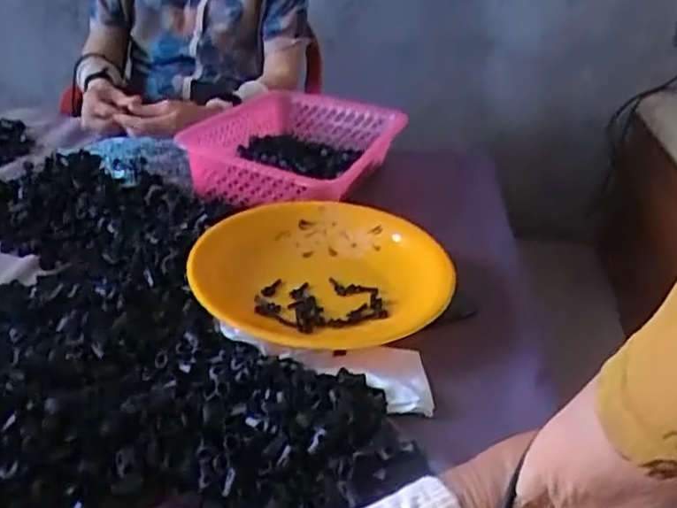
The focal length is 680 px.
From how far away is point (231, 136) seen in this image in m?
0.89

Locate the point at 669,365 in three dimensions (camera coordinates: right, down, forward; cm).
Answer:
(13.2, 4.5, 27.2)

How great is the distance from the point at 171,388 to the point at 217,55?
816 millimetres

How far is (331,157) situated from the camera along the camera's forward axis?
2.985 feet

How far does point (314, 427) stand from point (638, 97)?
1550 mm

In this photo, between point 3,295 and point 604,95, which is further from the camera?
point 604,95

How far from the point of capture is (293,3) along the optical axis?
1186mm

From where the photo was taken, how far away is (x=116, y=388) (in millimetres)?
475

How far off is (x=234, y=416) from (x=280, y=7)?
86.5cm

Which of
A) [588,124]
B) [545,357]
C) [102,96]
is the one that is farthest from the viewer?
[588,124]

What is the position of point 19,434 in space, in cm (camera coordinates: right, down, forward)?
(-19.8, 11.2, 42.3)

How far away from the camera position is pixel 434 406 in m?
0.53

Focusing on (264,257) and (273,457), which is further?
(264,257)

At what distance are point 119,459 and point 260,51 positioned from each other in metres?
0.98

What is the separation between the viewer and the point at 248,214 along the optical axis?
71.7 cm

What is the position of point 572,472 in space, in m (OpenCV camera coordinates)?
(0.109, 0.102, 0.317)

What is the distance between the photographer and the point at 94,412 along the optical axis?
45.2cm

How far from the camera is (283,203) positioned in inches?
29.57

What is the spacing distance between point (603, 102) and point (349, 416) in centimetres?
147.8

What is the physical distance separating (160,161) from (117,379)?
413 mm

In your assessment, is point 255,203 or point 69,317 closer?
point 69,317

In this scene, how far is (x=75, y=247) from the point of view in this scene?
2.263 ft

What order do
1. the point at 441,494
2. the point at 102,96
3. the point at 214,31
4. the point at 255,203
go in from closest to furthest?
the point at 441,494, the point at 255,203, the point at 102,96, the point at 214,31
